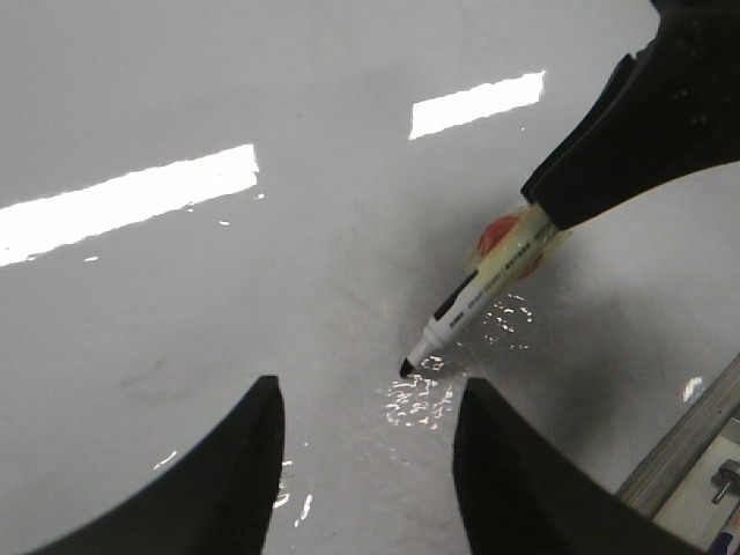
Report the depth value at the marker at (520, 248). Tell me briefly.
Roughly 24.7 centimeters.
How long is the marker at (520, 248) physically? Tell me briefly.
Looks like 9.6 centimeters.
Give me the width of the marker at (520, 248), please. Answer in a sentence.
I'd estimate 1.4 centimeters.
